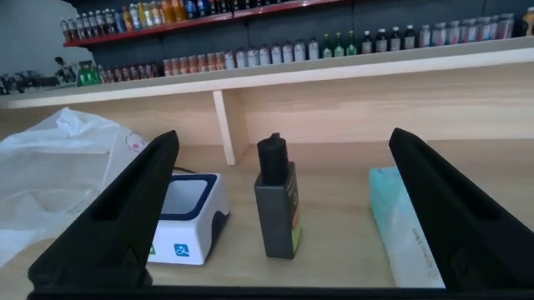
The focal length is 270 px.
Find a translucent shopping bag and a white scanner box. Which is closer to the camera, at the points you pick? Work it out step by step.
Translucent shopping bag: at (57, 174), depth: about 54.9 cm
White scanner box: at (187, 218), depth: about 32.6 cm
Comparison: 32.6 < 54.9
Closer: white scanner box
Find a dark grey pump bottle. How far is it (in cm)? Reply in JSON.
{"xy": [277, 200], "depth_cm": 29.3}
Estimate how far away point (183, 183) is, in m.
0.395
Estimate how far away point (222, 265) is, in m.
0.344
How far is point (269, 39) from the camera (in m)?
2.082
